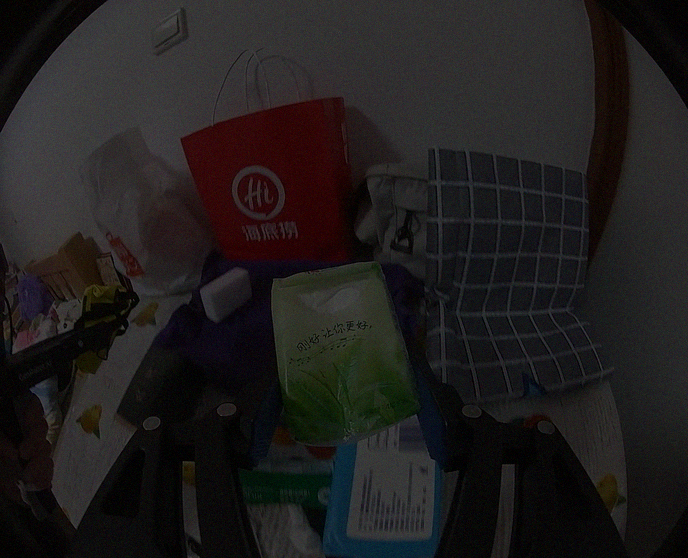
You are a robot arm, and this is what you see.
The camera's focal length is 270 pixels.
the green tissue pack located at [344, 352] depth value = 0.101 m
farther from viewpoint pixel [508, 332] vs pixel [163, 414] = Pixel [508, 332]
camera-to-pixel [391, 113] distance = 0.347 m
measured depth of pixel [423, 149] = 0.383 m
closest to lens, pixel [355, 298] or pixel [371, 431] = Pixel [371, 431]
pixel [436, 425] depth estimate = 0.074 m
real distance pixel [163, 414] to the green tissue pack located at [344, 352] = 0.263 m
